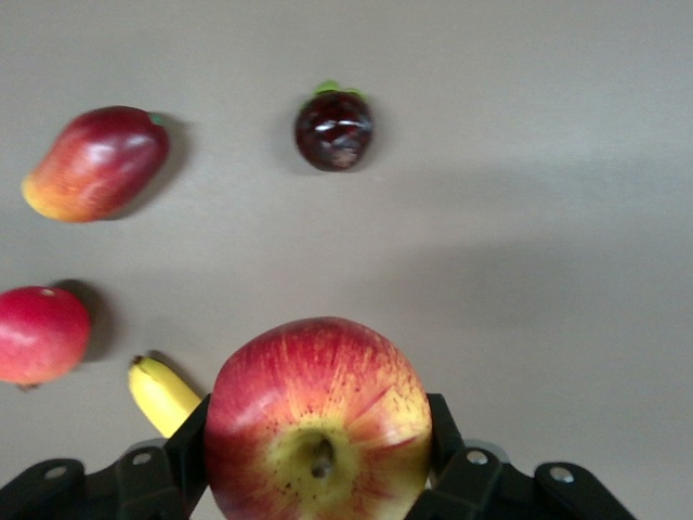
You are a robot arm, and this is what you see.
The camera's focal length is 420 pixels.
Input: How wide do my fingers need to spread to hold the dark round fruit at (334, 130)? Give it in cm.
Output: 5.5 cm.
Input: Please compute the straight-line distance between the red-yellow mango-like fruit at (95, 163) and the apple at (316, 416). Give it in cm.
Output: 28.1 cm.
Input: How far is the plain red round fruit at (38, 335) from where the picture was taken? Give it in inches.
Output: 12.5 in.
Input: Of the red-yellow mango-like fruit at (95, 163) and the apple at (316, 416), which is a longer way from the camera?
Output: The red-yellow mango-like fruit.
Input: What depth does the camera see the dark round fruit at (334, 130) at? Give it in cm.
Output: 29.9 cm.
